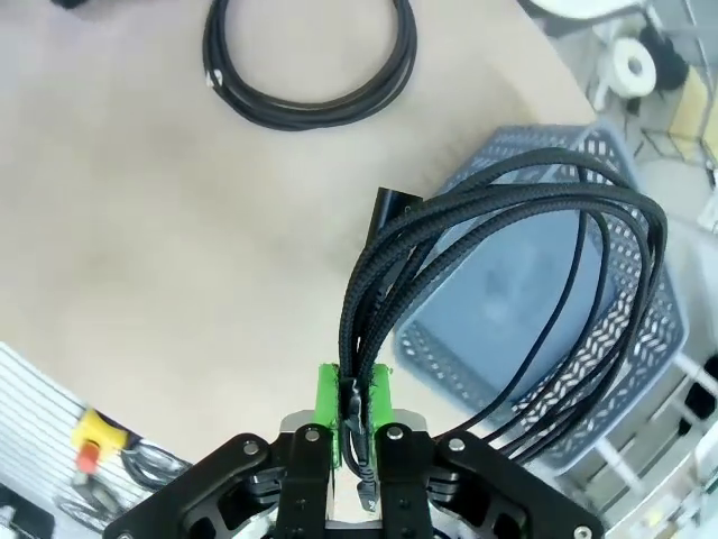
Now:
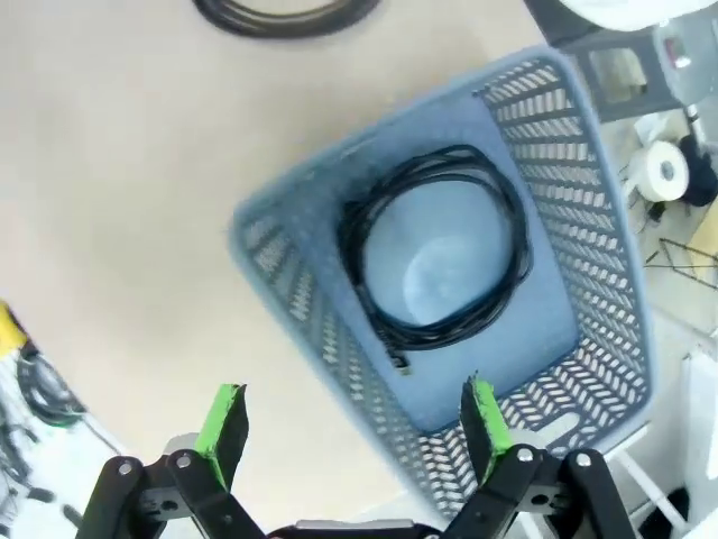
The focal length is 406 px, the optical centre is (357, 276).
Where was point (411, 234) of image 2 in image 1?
[480, 261]
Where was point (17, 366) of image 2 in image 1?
[122, 459]
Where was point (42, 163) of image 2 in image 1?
[116, 303]
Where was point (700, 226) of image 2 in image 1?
[678, 110]
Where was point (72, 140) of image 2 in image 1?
[143, 275]
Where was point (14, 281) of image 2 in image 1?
[123, 408]
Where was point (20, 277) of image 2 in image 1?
[130, 403]
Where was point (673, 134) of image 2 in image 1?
[631, 27]
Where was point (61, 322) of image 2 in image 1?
[186, 425]
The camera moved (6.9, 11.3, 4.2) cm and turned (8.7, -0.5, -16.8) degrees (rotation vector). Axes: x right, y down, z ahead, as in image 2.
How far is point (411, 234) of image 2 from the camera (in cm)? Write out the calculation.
Same point in image 1: (480, 261)
Lens distortion: small
Without the rotation = (480, 261) rotated by (-8.7, 0.5, 16.8) degrees = (475, 359)
Shift in y = 359 - 234 = 125 px
Pixels from centre = 359 - 276 = 83 px
Depth = (focal length * move down - pixels from centre * move ahead) / shift = (406 * 11.3 - 83 * 4.2) / 125 = (4587.8 - 348.6) / 125 = 4239.2 / 125 = 33.9 cm
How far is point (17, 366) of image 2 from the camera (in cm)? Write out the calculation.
Same point in image 1: (122, 459)
Lens distortion: too large to triangulate
Estimated depth: about 46.9 cm
